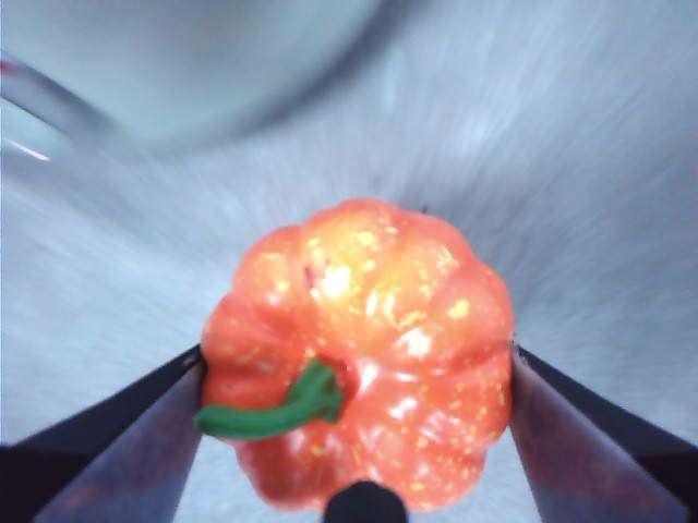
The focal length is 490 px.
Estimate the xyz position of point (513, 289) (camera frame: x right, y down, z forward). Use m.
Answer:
(0.069, 0.013, 0.218)

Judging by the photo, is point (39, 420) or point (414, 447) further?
point (39, 420)

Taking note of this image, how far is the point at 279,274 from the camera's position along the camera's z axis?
0.112 m

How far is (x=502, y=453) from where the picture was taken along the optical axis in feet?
0.707

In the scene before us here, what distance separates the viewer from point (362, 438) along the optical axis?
10.6cm

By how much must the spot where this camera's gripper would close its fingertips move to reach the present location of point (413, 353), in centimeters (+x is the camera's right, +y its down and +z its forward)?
(1.2, -0.6, -3.1)

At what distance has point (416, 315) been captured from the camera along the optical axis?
4.07 inches

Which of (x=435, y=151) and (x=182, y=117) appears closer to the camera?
(x=182, y=117)

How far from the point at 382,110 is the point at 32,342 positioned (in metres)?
0.196

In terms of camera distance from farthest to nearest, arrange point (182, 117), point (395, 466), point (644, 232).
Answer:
point (644, 232)
point (182, 117)
point (395, 466)

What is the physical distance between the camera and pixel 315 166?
224 millimetres

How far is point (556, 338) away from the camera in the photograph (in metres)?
0.216

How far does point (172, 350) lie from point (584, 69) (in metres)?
0.223

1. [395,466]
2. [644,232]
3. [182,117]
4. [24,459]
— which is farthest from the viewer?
[644,232]

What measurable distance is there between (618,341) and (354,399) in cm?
15.6

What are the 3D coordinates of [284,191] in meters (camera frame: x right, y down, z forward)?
(-0.034, -0.032, 0.225)

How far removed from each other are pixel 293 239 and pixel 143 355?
0.148m

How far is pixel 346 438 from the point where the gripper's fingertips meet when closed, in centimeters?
3.0

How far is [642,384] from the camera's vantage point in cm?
21.3

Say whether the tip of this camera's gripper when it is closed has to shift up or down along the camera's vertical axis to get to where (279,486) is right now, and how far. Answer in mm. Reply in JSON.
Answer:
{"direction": "down", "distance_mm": 24}

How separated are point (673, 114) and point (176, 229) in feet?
0.742

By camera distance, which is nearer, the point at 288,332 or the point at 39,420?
the point at 288,332

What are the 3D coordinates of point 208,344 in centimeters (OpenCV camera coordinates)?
(-3.5, 2.0, 11.5)

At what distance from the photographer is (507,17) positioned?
0.218m

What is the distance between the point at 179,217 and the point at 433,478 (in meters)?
0.173

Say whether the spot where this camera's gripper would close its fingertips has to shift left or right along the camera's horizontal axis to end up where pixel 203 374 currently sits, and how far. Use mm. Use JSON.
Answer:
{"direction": "left", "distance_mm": 36}

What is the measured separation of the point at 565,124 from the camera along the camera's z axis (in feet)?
0.710
